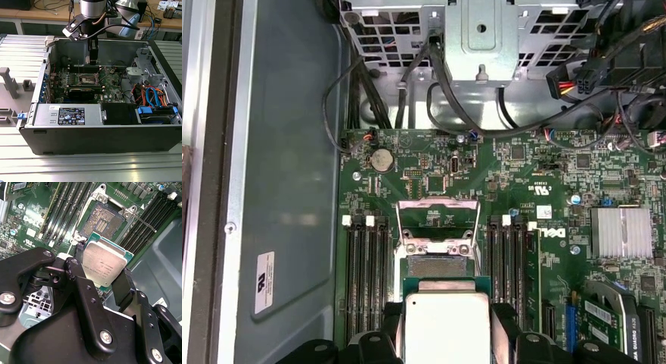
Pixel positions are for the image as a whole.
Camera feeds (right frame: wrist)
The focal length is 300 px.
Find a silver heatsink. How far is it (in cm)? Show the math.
Pixel: (620, 231)
Edges: (621, 208), (621, 256)
Size in the image = 256 - 208 = 48 px
Physical size ≈ 4.1 cm
Distance = focal length × physical size / size in the image = 300 × 4.1 / 48 = 25.6 cm
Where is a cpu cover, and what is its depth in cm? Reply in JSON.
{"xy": [438, 216], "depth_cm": 26.8}
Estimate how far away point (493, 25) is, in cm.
19.7
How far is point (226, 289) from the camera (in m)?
0.12
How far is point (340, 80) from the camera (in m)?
0.26
